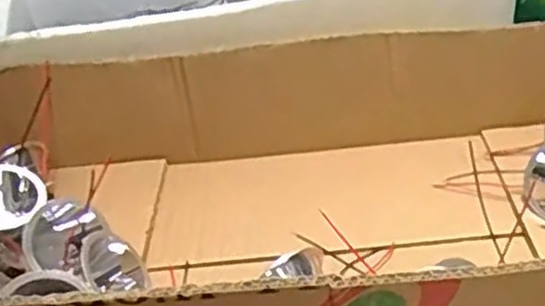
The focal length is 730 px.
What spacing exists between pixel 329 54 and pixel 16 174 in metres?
0.189

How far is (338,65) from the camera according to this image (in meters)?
0.445

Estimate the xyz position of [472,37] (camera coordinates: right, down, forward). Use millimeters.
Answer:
(120, -69, 436)

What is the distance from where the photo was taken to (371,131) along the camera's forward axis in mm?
466

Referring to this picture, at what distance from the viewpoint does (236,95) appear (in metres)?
0.454

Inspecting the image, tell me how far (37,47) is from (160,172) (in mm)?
111

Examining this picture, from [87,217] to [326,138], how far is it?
16.9 cm

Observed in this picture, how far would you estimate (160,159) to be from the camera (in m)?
0.470

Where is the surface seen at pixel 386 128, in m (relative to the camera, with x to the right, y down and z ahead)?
(0.073, -0.016, 0.464)

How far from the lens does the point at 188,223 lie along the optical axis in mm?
429

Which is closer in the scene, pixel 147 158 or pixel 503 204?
pixel 503 204

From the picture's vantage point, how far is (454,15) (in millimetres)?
548

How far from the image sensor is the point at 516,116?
1.499ft

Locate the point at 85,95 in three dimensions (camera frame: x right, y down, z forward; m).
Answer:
(-0.110, -0.033, 0.453)

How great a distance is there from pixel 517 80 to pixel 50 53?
0.966 feet

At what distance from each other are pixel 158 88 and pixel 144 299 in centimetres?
21.5

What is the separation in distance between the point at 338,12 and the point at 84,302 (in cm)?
31.5

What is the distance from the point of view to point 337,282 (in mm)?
254

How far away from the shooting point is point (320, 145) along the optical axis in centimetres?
47.3
